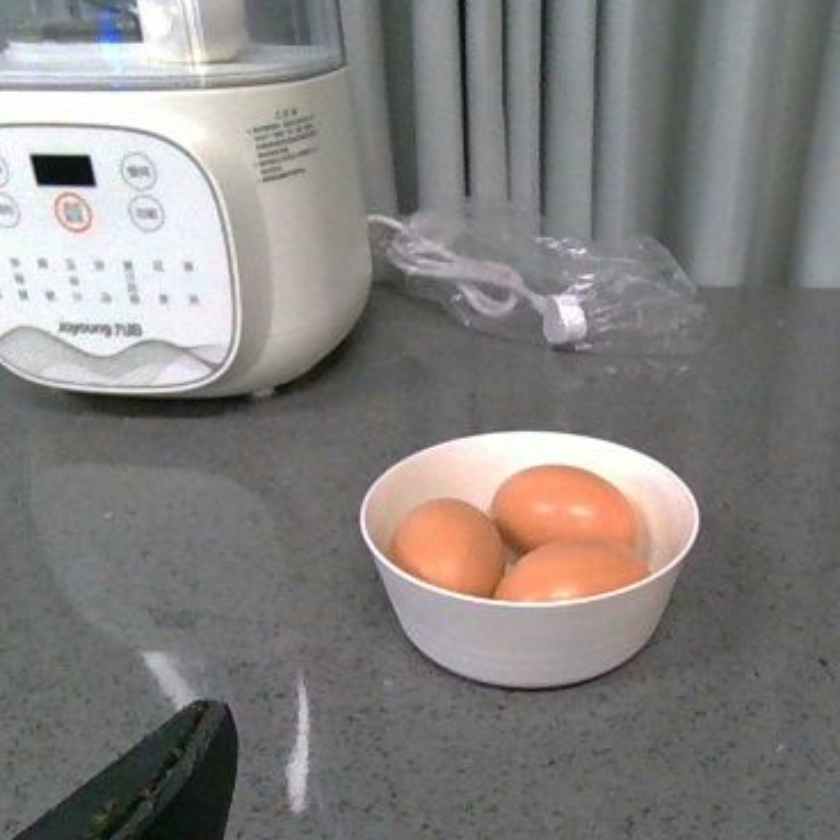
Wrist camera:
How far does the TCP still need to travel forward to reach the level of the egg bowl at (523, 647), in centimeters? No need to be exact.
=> Approximately 15 cm.
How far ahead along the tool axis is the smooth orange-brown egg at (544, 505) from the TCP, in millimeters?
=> Approximately 219 mm.
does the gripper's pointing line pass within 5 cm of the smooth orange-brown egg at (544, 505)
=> No.
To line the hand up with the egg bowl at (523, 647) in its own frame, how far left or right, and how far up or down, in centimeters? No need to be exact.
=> 1 cm left and 11 cm down.
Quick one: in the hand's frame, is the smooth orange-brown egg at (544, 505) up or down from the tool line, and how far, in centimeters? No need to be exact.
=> 9 cm down.
